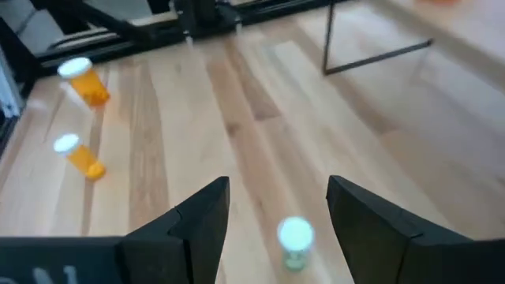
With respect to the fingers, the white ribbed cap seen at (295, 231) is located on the right.
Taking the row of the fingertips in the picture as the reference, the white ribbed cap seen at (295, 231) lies below it.
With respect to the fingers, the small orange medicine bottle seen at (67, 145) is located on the left.
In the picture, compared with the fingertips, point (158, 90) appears higher.
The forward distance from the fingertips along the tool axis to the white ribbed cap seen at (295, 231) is 2.4 inches.
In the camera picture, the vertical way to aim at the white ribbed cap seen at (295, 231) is down.
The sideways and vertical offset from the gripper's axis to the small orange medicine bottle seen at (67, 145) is 8.8 inches to the left and 1.8 inches down.
